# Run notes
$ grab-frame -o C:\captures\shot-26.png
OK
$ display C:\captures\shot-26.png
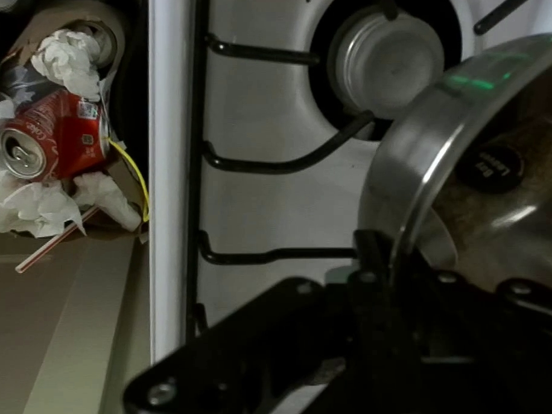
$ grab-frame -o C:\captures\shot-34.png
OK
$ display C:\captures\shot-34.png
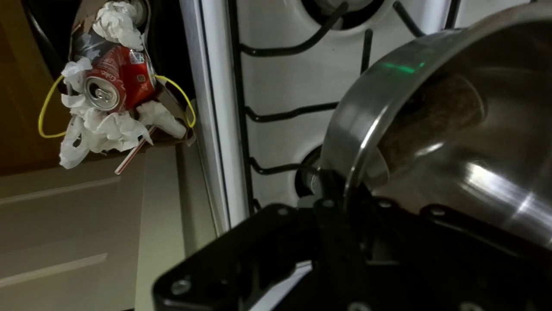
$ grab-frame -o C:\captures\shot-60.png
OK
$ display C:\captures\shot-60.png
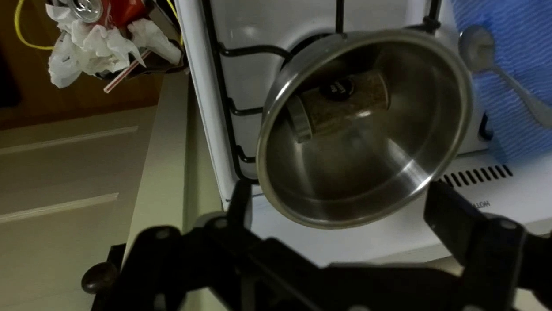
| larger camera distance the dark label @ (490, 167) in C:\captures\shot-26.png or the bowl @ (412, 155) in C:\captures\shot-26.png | the dark label |
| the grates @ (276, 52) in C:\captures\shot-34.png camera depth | 10.1 inches |
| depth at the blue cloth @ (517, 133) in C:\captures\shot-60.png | 15.3 inches |
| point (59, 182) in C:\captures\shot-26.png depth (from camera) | 20.3 inches |
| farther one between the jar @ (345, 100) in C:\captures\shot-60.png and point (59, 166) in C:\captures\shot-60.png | point (59, 166) in C:\captures\shot-60.png |
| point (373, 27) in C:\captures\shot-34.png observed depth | 12.8 inches |
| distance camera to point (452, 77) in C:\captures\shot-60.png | 9.9 inches |
